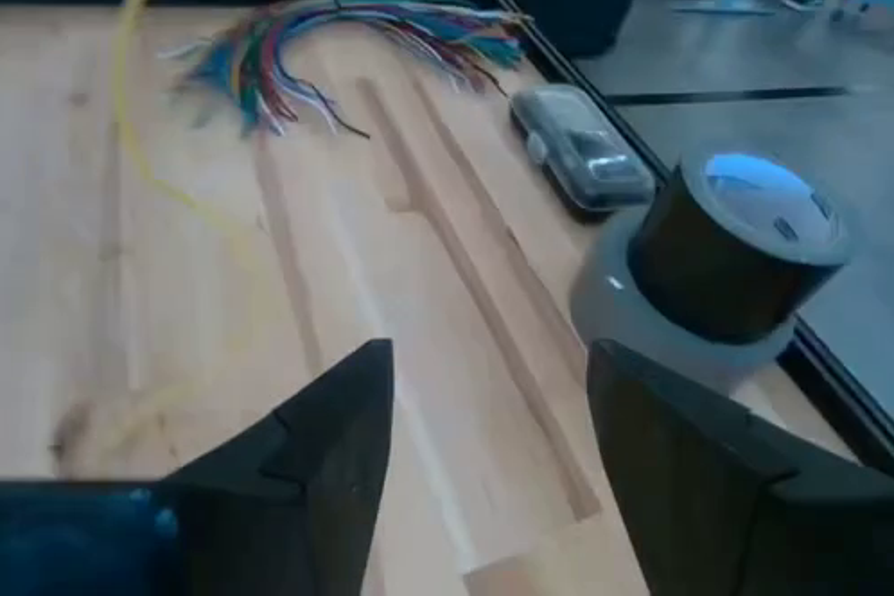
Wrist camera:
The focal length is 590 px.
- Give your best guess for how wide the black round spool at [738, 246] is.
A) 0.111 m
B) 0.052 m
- A)
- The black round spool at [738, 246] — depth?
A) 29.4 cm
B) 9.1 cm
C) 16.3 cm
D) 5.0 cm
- A)
